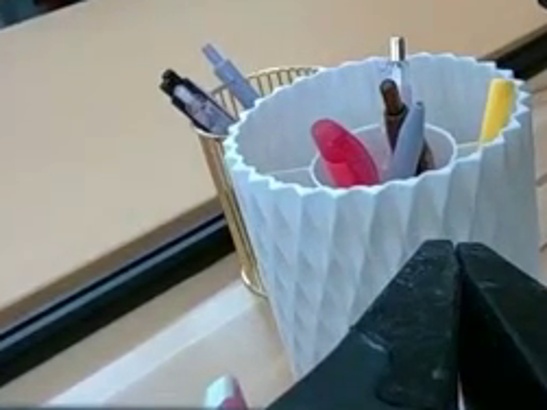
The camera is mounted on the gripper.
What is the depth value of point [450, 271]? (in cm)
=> 9.1 centimeters.
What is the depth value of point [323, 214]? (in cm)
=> 23.1 centimeters.
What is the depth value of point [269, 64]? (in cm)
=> 70.2 centimeters.
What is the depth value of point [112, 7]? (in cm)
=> 104.8 centimeters.
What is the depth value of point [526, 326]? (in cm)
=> 7.4 centimeters.
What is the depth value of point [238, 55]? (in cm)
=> 74.8 centimeters.
